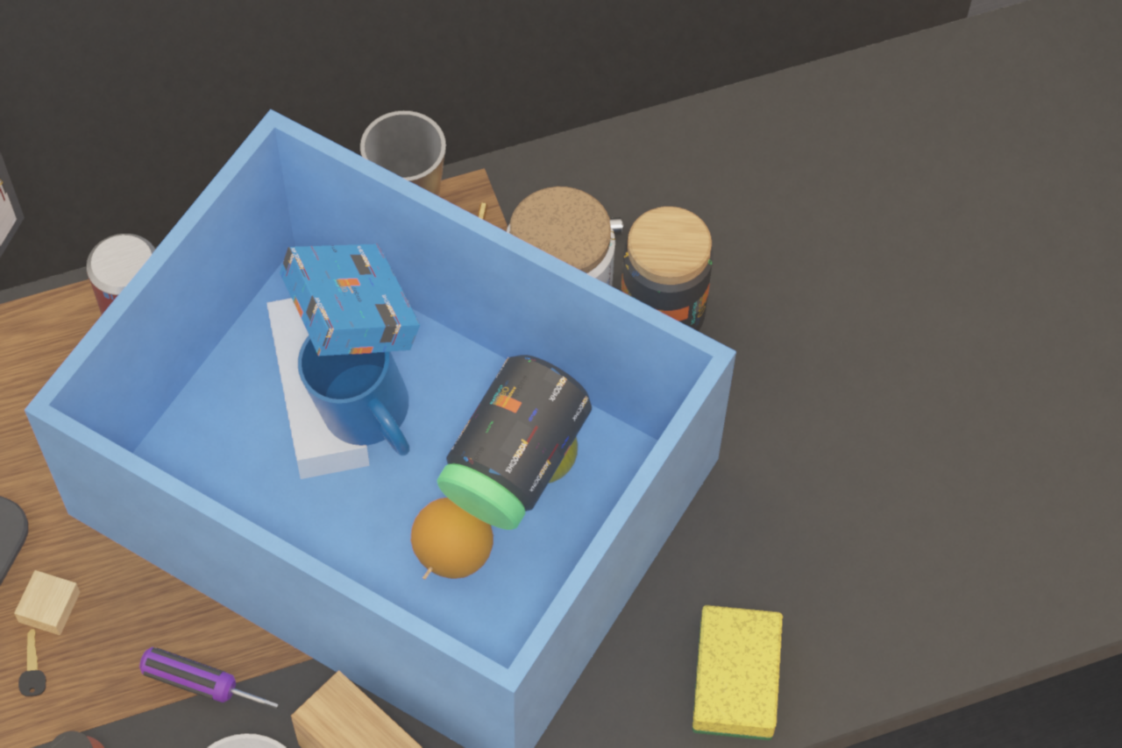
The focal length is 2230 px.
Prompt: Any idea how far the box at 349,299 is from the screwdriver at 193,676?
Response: Roughly 0.30 metres.

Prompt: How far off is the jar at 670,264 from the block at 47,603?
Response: Estimated: 0.53 metres.

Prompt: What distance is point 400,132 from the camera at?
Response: It's roughly 1.78 metres from the lens.

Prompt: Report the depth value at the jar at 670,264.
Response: It's 1.69 metres away.

